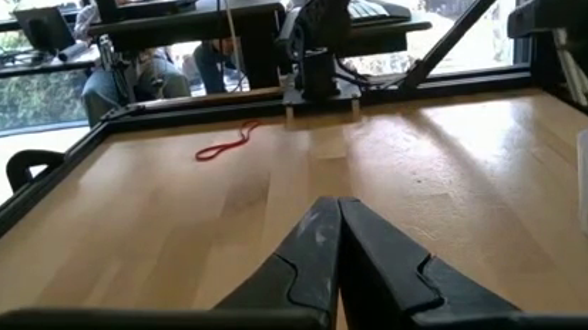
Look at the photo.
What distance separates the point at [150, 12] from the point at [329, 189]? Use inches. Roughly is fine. 30 inches
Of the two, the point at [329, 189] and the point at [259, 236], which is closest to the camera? The point at [259, 236]
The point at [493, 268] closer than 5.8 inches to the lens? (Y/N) N
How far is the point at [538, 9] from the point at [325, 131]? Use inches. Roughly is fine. 16 inches
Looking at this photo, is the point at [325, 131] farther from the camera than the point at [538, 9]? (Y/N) Y
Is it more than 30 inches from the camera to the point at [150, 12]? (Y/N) Y
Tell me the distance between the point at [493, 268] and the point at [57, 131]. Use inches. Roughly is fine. 143 inches
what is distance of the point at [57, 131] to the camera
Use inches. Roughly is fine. 135 inches
